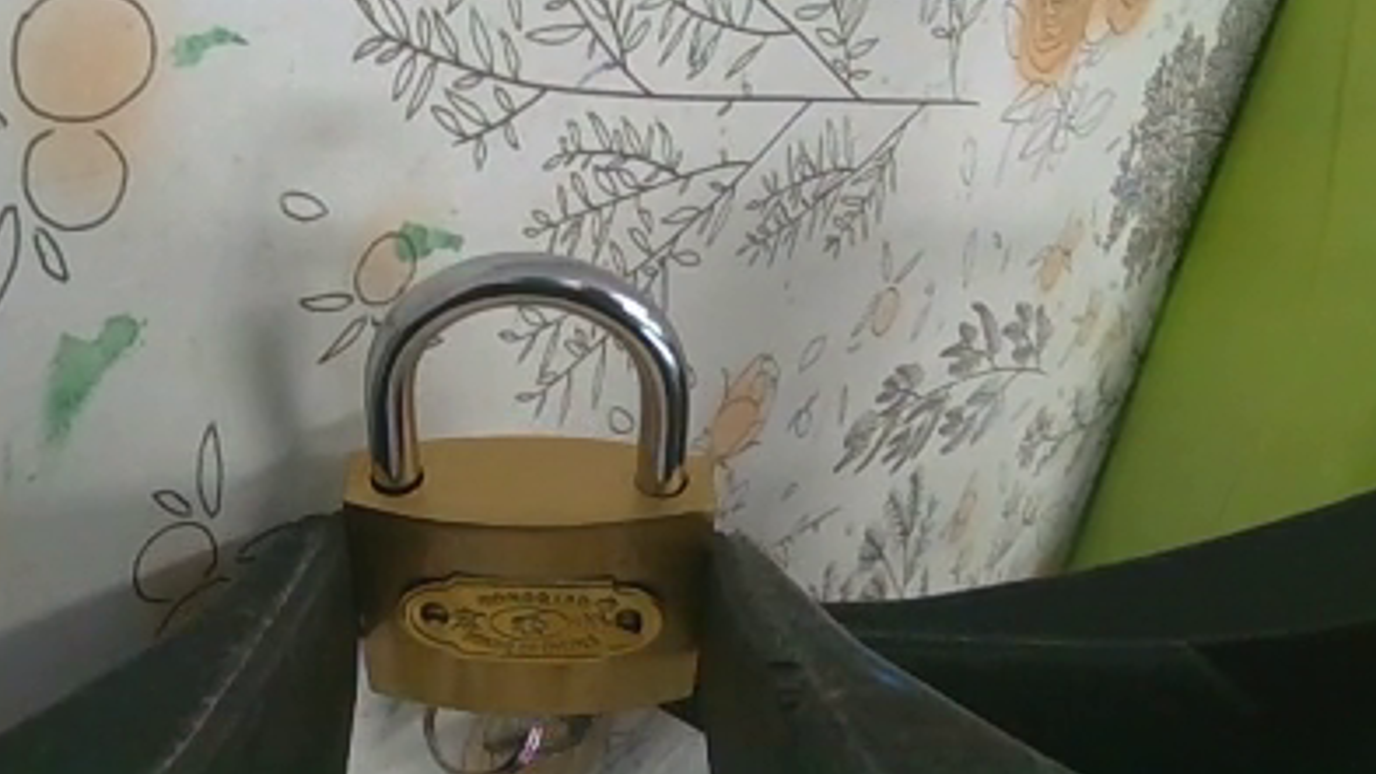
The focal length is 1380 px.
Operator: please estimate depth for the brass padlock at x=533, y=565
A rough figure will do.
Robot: approx. 13 cm
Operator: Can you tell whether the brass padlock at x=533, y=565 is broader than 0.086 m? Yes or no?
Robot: no
